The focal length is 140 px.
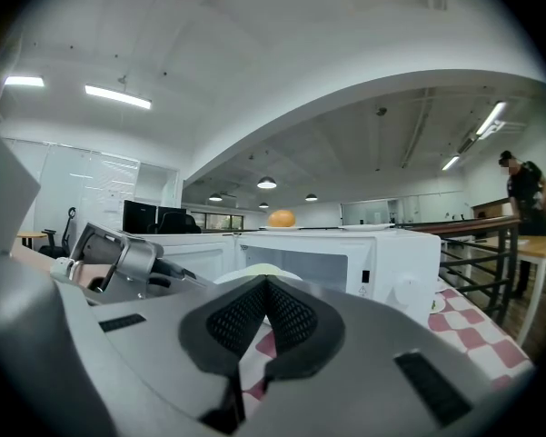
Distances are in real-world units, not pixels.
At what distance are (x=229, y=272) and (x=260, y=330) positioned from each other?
0.178 metres

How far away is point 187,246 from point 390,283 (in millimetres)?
383

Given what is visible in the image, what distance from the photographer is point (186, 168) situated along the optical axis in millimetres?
2912

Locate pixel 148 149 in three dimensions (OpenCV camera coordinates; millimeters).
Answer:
(-2822, -1533, 2222)

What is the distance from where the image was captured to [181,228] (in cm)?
110.7

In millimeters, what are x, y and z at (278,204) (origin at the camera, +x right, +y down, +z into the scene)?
(227, -561, 5609)

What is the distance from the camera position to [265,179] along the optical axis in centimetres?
343.5

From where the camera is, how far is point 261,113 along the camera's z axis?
1.422 meters

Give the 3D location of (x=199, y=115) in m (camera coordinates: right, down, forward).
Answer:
(-1.756, -2.438, 2.530)

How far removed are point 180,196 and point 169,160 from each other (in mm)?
927

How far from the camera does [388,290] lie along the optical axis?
163mm

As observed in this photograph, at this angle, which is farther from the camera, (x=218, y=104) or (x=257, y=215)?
(x=257, y=215)

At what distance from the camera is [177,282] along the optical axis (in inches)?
4.51

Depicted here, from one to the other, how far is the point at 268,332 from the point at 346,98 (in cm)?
164.2

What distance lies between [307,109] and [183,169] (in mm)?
3087

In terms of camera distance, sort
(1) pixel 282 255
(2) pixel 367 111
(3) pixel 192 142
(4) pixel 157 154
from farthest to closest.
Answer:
1. (3) pixel 192 142
2. (4) pixel 157 154
3. (2) pixel 367 111
4. (1) pixel 282 255

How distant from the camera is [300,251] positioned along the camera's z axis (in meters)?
0.277

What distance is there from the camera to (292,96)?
1.142 metres

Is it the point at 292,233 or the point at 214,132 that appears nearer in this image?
the point at 292,233

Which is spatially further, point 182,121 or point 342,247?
point 182,121

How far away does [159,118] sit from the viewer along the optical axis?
2.183 m

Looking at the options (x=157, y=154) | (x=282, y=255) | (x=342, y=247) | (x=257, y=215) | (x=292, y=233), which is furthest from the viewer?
(x=257, y=215)

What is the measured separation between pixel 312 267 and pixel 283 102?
161.5 centimetres
